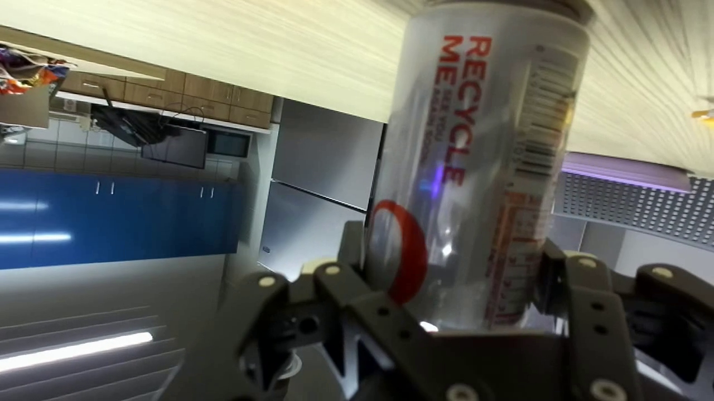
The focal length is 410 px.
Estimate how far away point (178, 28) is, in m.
0.23
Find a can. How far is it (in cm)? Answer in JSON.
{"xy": [494, 53], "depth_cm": 10.6}
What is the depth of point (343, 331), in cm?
10.8
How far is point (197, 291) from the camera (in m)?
5.00
